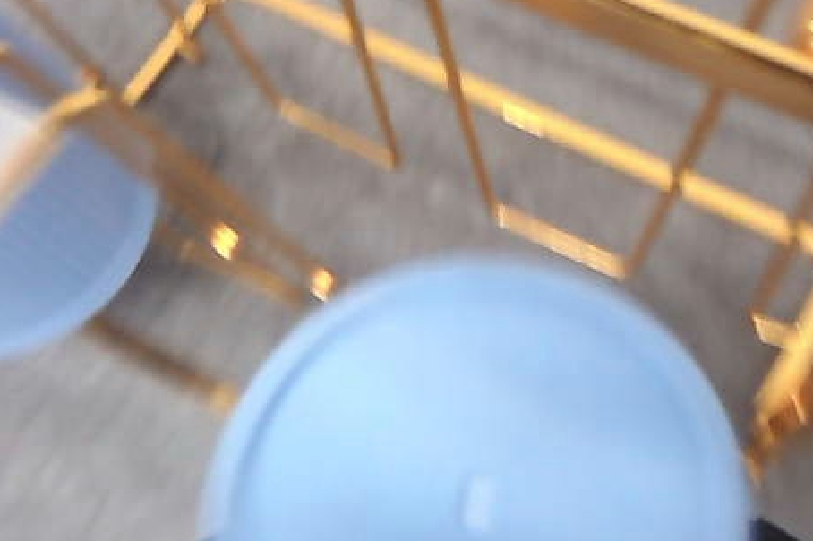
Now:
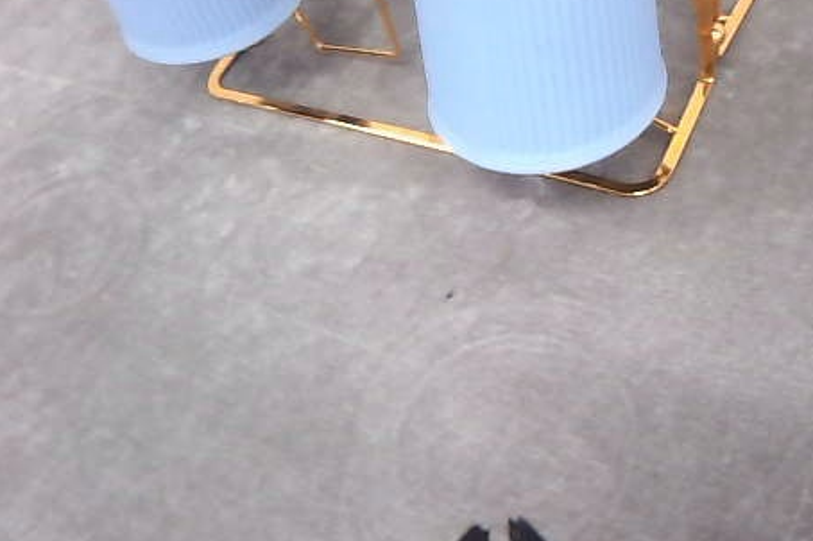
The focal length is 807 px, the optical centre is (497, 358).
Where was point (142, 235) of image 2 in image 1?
out of view
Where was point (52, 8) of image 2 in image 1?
out of view
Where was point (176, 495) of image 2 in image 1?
out of view
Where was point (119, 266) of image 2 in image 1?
out of view
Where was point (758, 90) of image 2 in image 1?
[812, 485]
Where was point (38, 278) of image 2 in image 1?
out of view
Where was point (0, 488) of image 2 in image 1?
out of view
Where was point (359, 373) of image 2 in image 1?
out of view
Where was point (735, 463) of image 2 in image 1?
out of view
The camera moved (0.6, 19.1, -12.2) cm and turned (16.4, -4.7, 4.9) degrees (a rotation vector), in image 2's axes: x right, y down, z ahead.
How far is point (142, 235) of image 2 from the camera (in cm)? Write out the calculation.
Same point in image 1: out of view, so can't triangulate
Depth ≈ 34.7 cm
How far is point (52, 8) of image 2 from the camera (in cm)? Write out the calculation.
Same point in image 1: out of view, so can't triangulate
Depth ≈ 45.4 cm
